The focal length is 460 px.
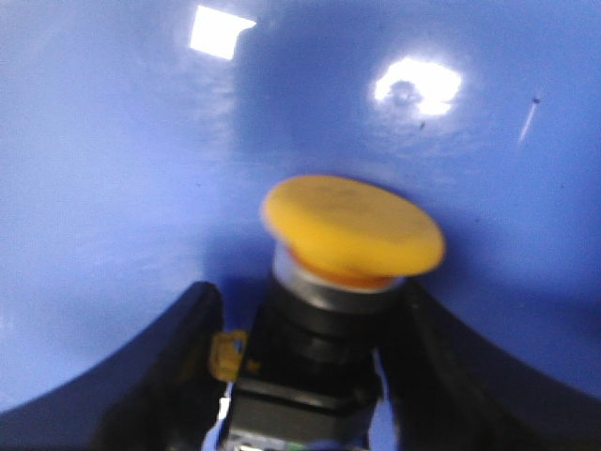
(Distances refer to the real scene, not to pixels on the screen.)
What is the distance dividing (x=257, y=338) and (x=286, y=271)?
1.9 centimetres

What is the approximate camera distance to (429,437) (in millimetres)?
86

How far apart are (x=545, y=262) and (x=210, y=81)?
92mm

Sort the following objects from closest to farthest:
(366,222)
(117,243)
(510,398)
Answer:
(510,398) → (366,222) → (117,243)

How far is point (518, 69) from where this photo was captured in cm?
10.3

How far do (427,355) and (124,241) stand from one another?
7.9 centimetres

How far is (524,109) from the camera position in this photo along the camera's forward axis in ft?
0.345

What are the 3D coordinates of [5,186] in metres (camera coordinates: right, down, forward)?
(-0.075, -0.005, 0.118)

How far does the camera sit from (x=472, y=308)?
4.71 inches

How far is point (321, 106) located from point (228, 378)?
2.59 inches

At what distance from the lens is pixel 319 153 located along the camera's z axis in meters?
0.111

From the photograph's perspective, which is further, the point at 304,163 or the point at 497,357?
the point at 304,163

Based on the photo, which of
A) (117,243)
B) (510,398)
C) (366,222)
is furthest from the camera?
(117,243)

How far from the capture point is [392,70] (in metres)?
0.105

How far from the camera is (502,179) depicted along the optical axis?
0.110 m

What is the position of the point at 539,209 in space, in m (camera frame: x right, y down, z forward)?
(0.057, 0.001, 0.111)

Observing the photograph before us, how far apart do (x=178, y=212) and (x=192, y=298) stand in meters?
0.023

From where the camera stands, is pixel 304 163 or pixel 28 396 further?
pixel 28 396

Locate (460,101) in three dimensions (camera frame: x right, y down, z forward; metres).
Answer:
(0.036, -0.024, 0.105)

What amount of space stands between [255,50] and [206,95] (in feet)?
0.051

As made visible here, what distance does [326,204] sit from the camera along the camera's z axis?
0.103 m

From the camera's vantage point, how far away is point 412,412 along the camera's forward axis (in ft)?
0.309

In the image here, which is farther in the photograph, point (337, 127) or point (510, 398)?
point (337, 127)
